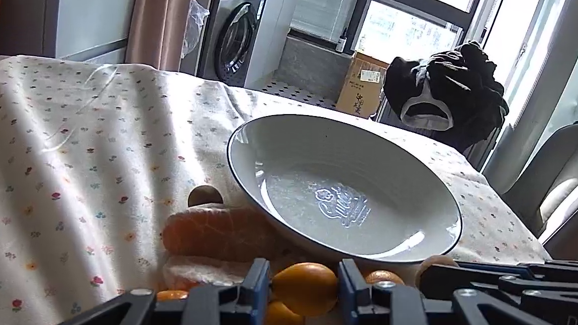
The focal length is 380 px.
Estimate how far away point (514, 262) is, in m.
0.334
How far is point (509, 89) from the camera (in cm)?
138.6
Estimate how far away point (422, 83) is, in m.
1.182
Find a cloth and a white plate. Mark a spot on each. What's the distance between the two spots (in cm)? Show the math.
Cloth: at (49, 173), depth ≈ 22.9 cm
White plate: at (345, 191), depth ≈ 34.7 cm
Difference in the image plane ≈ 22.6 cm
Depth difference = 34.7 - 22.9 = 11.8 cm
Total distance = √(difference in the image plane² + depth difference²) = √(22.6² + 11.8²) = 25.5 cm
